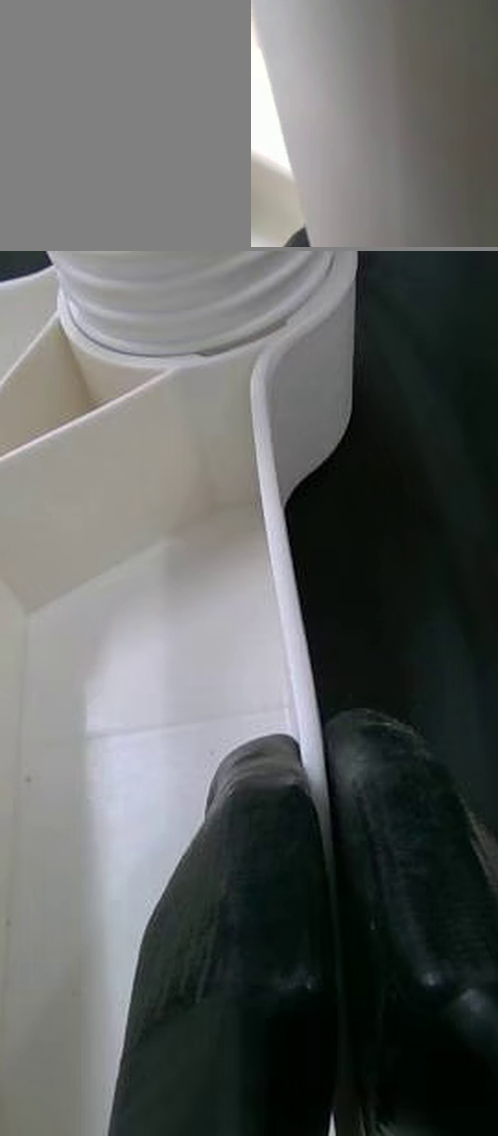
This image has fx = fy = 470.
Give the depth of the point at (x=291, y=246) relative to the camera. Tell me briefly.
I'd estimate 7.4 cm.
At what distance from the camera does the point at (x=489, y=137) appear? Tell me briefly.
4.8 cm from the camera.
Could you estimate how far the point at (x=470, y=128) is from the camera? Tell me briefly.
4.8 cm.
Report the point-to-point distance between the point at (x=373, y=51) and the point at (x=470, y=128). Tell me briefly.
Around 1.2 cm.
How far is the point at (x=373, y=51) from where the picture was taken? Tell me briefly.
Looks like 4.7 cm.
Estimate how far from the lens the point at (x=352, y=128) is. Tell me briefly.
Depth: 5.3 cm.
